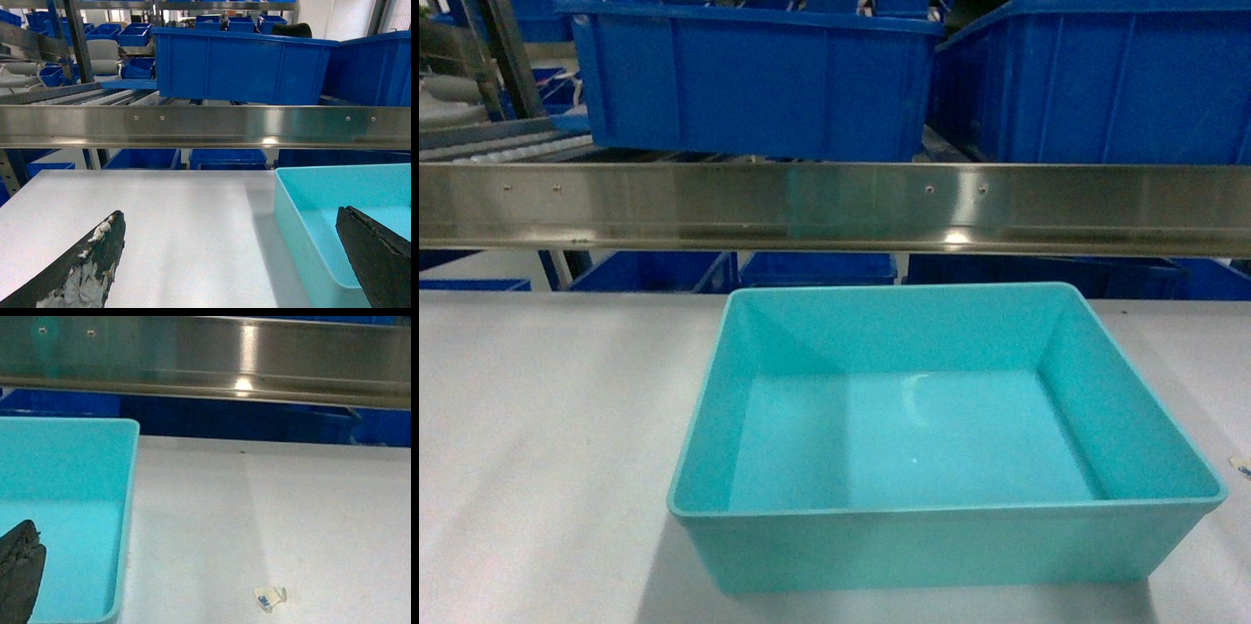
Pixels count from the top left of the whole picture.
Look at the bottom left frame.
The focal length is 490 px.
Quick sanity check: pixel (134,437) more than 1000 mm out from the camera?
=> no
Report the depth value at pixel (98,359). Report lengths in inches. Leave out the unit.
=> 21.8
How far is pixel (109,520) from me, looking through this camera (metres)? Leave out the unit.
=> 0.509
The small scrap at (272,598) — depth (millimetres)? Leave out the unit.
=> 442
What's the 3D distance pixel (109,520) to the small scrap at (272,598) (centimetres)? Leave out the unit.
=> 18.2
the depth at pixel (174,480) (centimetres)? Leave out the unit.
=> 57.8
